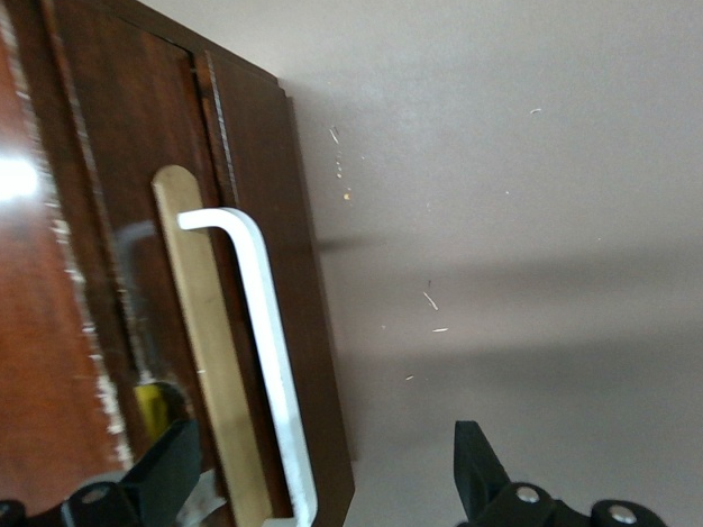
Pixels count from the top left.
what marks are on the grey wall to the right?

small pale chips and scratches

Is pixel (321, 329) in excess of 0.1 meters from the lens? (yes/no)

yes

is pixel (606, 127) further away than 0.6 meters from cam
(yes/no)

no

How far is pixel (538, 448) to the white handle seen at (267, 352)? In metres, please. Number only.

0.25

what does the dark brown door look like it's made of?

wood

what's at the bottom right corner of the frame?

black gripper finger

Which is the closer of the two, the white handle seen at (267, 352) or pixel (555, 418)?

white handle seen at (267, 352)

